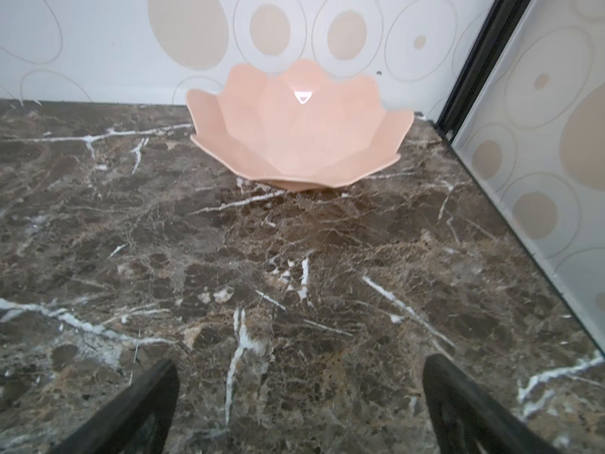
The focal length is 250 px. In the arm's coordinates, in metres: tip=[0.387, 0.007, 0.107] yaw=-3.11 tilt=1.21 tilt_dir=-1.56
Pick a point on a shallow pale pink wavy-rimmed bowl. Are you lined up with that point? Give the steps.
Shallow pale pink wavy-rimmed bowl: at (298, 131)
Going straight down, the gripper lands at: (291, 415)
Offset right in the picture ~ 0.005 m
Offset up in the picture ~ 0.305 m
Picture right, in the arm's axes = (cos(yaw), sin(yaw)) = (cos(-3.11), sin(-3.11)) = (-1.000, -0.032)
Picture up, in the arm's axes = (-sin(yaw), cos(yaw)) = (0.032, -1.000)
Move = offset right * picture right + offset up * picture up = 0.005 * (-1.000, -0.032) + 0.305 * (0.032, -1.000) = (0.005, -0.305) m
Goal = tip + move = (0.387, 0.007) + (0.005, -0.305) = (0.392, -0.298) m
Length of the move = sqrt(0.005**2 + (-0.305)**2) = 0.305 m
Lined up (within 0.02 m)? 0.305 >= 0.02, so no
